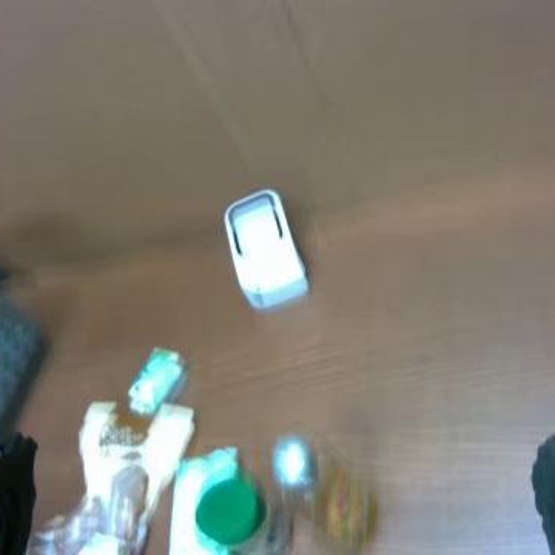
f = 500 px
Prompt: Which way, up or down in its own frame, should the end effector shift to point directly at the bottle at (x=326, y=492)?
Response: down

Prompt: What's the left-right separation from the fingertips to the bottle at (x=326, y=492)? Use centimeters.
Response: 2.2 right

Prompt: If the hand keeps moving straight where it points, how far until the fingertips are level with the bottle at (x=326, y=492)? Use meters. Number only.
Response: 0.218

